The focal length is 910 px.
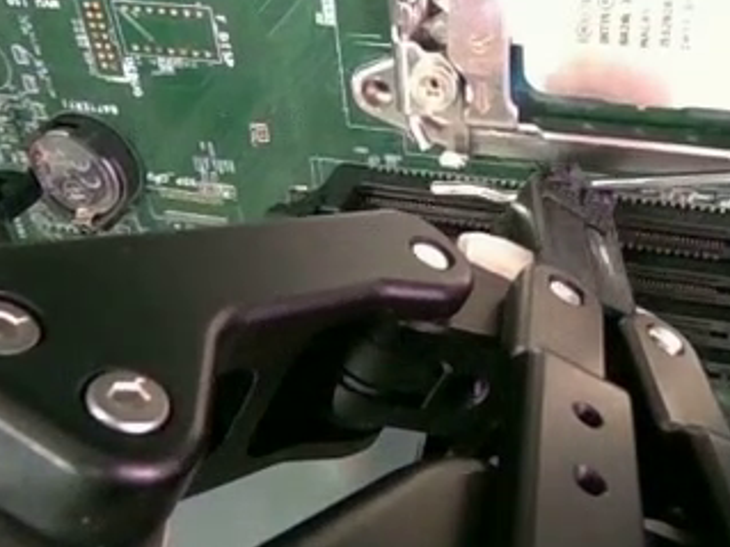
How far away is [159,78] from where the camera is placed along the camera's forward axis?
0.178m

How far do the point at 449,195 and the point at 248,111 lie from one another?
0.042 metres

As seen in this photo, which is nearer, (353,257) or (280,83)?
(353,257)

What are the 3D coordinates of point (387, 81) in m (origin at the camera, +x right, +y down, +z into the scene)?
(0.004, -0.033, 0.159)

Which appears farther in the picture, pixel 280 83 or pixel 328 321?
pixel 280 83

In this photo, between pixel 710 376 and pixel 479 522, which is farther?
pixel 710 376

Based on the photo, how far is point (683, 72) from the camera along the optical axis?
13.0cm

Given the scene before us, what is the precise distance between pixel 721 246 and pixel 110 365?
0.367 feet

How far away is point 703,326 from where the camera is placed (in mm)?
163

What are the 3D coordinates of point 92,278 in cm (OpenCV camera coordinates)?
(-2.5, 0.0, 8.7)

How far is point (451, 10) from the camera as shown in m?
0.140

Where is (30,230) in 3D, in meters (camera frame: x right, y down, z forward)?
(-0.076, -0.010, 0.219)

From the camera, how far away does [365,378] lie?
0.111 m

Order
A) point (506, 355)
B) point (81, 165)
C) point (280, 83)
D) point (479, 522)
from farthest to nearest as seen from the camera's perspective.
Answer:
point (81, 165) > point (280, 83) > point (506, 355) > point (479, 522)

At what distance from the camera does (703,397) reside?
113 mm

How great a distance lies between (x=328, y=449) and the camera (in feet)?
0.382

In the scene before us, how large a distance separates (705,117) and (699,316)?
0.043 m

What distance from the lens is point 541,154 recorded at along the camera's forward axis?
15.4cm

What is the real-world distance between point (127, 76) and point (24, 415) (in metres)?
0.122

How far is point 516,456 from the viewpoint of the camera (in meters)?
0.085

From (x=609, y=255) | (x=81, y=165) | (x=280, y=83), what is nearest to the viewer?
(x=609, y=255)

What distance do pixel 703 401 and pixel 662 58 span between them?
52 millimetres

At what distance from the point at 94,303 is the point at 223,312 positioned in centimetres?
1.2
